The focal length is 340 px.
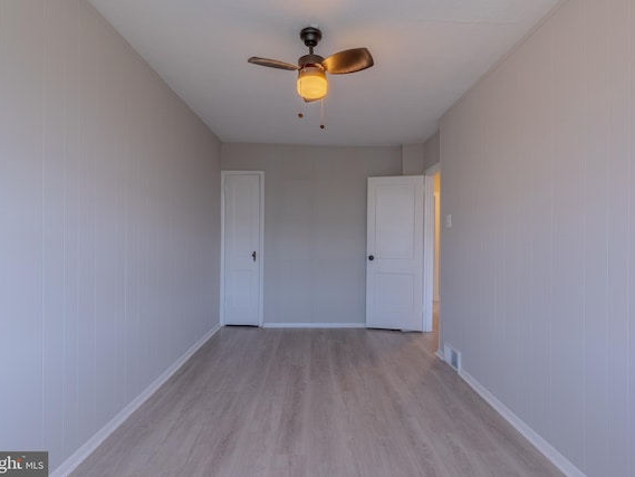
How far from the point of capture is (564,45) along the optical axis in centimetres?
183

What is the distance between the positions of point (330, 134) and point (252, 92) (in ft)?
4.80

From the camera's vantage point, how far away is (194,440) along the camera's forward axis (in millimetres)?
2136

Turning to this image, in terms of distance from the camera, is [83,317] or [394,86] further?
[394,86]

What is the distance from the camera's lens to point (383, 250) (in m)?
4.74

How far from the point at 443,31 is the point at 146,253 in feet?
8.49

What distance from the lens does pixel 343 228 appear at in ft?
16.2

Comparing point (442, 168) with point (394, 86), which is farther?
point (442, 168)

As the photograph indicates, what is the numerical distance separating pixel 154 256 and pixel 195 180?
4.25 ft

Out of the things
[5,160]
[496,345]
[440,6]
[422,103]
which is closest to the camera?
[5,160]

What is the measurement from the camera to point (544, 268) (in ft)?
6.49

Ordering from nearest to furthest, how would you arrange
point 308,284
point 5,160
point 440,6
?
point 5,160, point 440,6, point 308,284

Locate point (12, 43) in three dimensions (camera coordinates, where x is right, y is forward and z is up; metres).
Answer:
(-1.28, 1.49, 0.82)

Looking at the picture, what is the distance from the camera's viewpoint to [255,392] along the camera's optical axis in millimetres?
2799

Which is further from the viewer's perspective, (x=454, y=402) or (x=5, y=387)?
(x=454, y=402)

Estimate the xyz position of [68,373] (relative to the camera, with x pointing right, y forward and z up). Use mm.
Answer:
(-1295, 1840, -705)

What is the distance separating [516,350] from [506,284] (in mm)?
440

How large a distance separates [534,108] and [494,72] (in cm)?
66

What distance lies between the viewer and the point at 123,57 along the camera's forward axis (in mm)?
2347

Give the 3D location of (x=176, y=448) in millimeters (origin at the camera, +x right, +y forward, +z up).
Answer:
(-824, 2055, -1234)

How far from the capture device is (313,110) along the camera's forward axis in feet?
11.6

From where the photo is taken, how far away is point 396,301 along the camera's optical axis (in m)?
4.70

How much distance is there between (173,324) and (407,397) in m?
2.16
